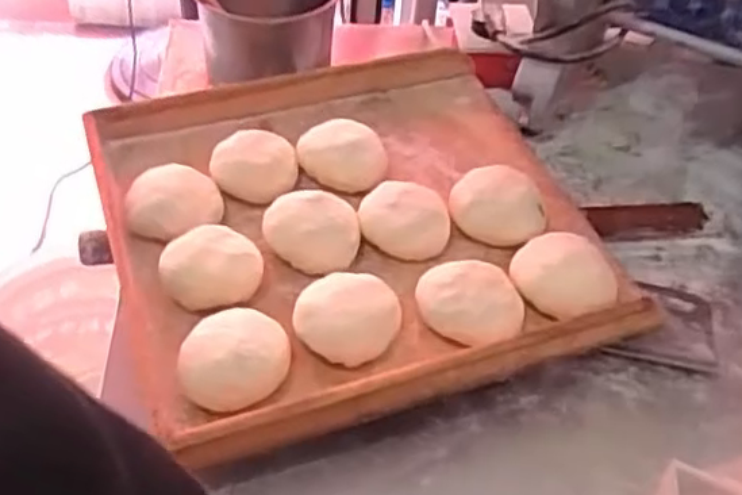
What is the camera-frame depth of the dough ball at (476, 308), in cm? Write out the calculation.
Opposite edges: (416, 303), (524, 303)
True size parallel to the image plane ≈ 8.2 cm
Size in pixels = 524 - 416 = 108 px
Focal length ≈ 830 px
Depth = focal length * true size / size in pixels = 830 * 8.2 / 108 = 63.0 cm
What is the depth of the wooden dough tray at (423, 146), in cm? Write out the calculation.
Opposite edges: (117, 411), (656, 301)
True size parallel to the image plane ≈ 46.6 cm
Size in pixels = sqrt((656 - 117)^2 + (411 - 301)^2) = 550 px
Depth = focal length * true size / size in pixels = 830 * 46.6 / 550 = 70.3 cm
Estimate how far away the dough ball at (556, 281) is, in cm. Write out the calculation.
Opposite edges: (508, 274), (615, 274)
True size parallel to the image plane ≈ 8.2 cm
Size in pixels = 615 - 508 = 107 px
Depth = focal length * true size / size in pixels = 830 * 8.2 / 107 = 63.6 cm
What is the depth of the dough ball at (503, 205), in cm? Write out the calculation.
Opposite edges: (448, 206), (544, 207)
True size parallel to the image plane ≈ 8.1 cm
Size in pixels = sqrt((544 - 448)^2 + (207 - 206)^2) = 96 px
Depth = focal length * true size / size in pixels = 830 * 8.1 / 96 = 70.0 cm
